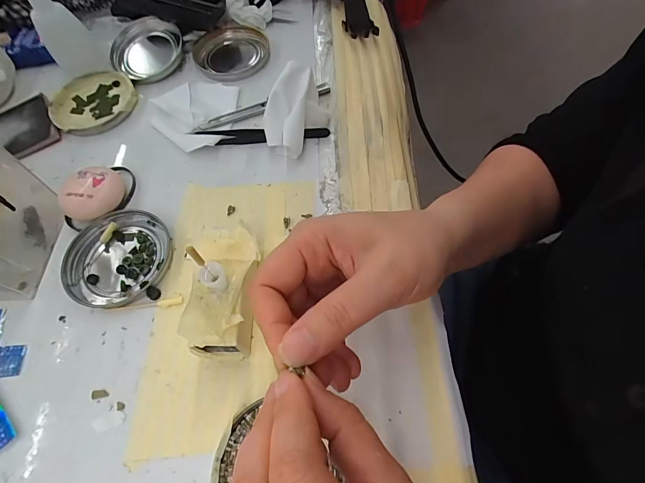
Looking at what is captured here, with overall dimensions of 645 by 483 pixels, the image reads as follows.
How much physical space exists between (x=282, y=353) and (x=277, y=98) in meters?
0.218

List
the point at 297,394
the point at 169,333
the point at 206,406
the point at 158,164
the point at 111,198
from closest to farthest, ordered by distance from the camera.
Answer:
the point at 297,394, the point at 206,406, the point at 169,333, the point at 111,198, the point at 158,164

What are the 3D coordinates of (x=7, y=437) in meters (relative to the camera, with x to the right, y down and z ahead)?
(-0.196, 0.122, 0.221)

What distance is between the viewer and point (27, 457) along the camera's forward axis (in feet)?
0.705

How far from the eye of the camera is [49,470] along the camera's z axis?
0.211 m

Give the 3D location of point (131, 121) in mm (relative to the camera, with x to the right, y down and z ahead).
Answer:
(-182, -114, 336)

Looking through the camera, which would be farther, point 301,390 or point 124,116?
point 124,116

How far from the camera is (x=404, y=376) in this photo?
0.224 metres

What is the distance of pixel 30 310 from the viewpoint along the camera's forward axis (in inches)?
10.25

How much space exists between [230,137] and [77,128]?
153 mm

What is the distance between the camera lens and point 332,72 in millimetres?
356

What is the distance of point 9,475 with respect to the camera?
0.694ft

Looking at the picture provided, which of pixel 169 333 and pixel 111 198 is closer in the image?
pixel 169 333

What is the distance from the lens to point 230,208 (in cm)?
28.7

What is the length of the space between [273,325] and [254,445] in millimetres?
48

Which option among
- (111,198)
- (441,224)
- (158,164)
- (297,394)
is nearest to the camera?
(297,394)

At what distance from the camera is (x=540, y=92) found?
4.452ft

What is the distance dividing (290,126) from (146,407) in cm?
23.1

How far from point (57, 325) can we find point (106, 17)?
0.356m

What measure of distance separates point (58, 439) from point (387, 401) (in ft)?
0.671

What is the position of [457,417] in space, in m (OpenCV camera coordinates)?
(0.082, 0.108, 0.216)

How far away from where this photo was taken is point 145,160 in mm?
315

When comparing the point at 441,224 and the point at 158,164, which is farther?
the point at 158,164
